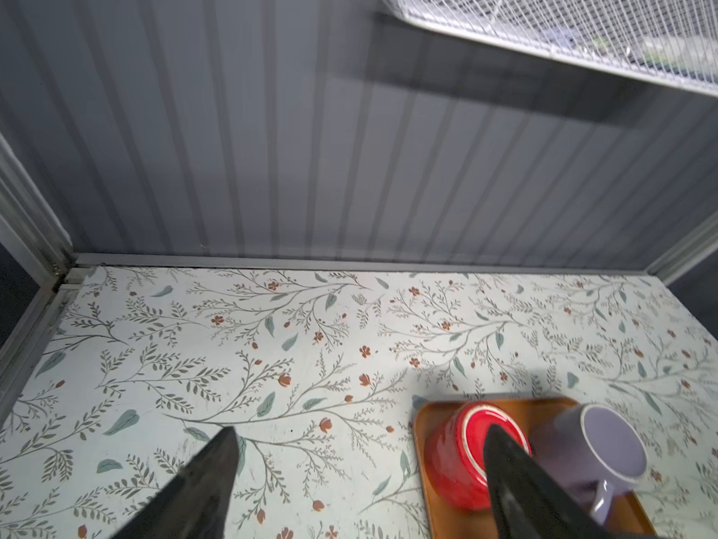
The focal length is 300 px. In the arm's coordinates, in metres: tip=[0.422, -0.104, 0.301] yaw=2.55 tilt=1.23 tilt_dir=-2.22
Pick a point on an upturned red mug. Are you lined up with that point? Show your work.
Upturned red mug: at (447, 459)
Where the gripper would land if lowered straight down: (312, 537)
Offset right in the picture: about 0.129 m
Offset up in the picture: about 0.054 m
Picture right, in the arm's axes = (cos(yaw), sin(yaw)) = (cos(2.55), sin(2.55)) = (-0.830, 0.558)
Picture up, in the arm's axes = (-sin(yaw), cos(yaw)) = (-0.558, -0.830)
Move = offset right * picture right + offset up * picture up = 0.129 * (-0.830, 0.558) + 0.054 * (-0.558, -0.830) = (-0.137, 0.027) m
New position = tip + move = (0.422, -0.104) + (-0.137, 0.027) = (0.285, -0.077) m
Distance to move = sqrt((-0.137)^2 + 0.027^2) = 0.140 m
Lined up (within 0.02 m)? 0.140 >= 0.02, so no
